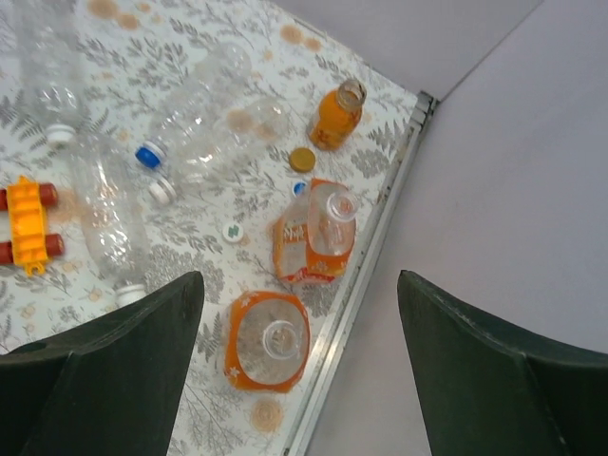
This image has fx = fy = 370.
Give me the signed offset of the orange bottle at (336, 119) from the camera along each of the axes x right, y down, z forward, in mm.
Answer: 45, -157, 517
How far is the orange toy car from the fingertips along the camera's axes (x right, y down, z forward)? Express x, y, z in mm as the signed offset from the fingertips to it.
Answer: -323, -58, 281
